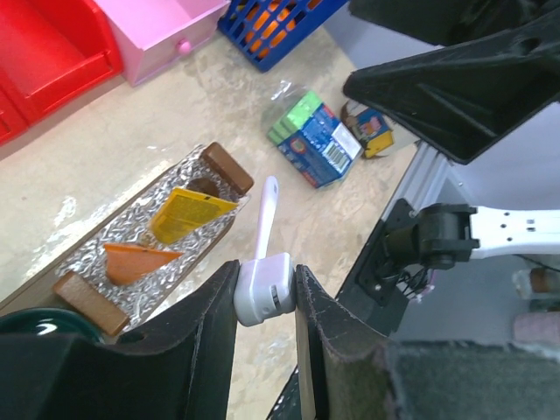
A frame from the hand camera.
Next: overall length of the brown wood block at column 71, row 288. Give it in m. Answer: 0.058 m
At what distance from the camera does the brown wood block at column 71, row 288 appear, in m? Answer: 0.248 m
